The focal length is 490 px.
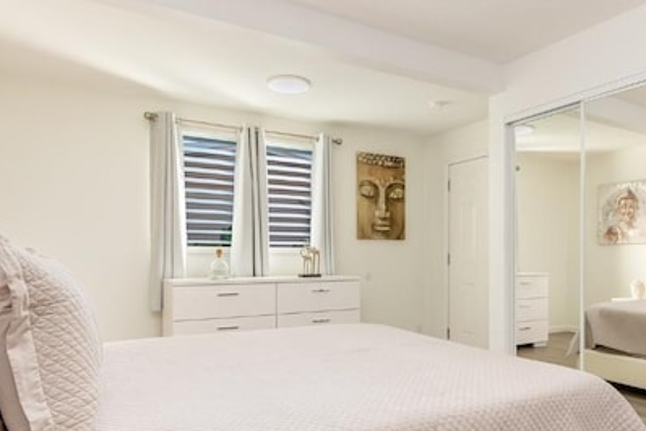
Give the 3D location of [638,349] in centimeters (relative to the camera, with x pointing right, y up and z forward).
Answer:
(189, -80, 277)

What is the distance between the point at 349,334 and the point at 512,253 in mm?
1760

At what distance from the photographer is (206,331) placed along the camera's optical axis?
12.8 ft

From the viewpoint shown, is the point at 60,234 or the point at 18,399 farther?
the point at 60,234

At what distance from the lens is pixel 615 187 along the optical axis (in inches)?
117

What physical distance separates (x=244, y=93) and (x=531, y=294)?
110 inches

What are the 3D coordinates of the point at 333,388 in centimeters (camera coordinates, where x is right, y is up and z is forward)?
(3, -54, 147)

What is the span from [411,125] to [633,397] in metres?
3.37

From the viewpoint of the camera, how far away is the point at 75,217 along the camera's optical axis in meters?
4.06

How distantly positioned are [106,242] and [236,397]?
10.4 feet

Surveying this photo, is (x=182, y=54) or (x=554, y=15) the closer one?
(x=554, y=15)

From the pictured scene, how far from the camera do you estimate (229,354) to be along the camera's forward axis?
1.99 meters

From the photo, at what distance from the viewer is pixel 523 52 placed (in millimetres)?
3483

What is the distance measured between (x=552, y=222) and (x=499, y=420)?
7.85ft

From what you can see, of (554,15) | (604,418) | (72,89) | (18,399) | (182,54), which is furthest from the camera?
(72,89)

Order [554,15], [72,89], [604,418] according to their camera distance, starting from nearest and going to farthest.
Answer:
[604,418]
[554,15]
[72,89]

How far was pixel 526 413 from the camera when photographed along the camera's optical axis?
4.48ft

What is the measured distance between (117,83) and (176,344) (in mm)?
2608

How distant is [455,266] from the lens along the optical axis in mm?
5343

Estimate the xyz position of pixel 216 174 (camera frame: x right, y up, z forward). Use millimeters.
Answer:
(-975, 368, 4599)

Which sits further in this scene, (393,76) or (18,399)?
(393,76)

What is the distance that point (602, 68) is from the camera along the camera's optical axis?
2.98 m

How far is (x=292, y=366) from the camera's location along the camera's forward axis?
175cm
